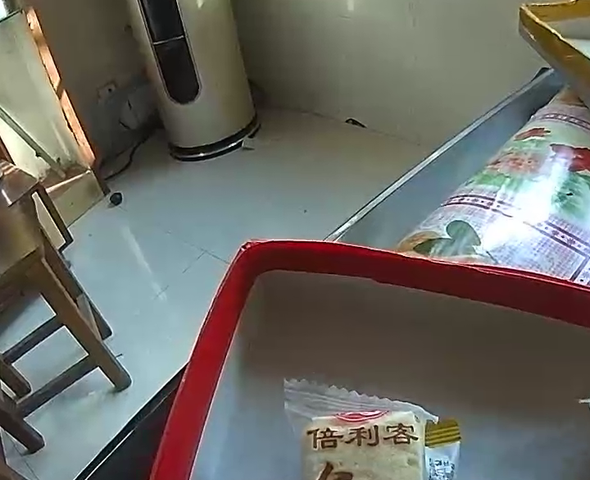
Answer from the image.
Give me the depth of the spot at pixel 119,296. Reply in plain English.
Depth: 1.42 m.
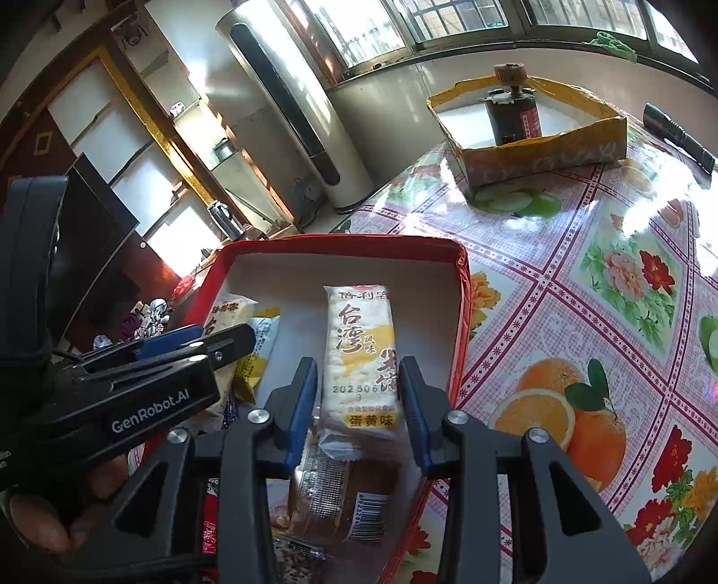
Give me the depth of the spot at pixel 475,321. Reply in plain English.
Depth: 0.14 m.
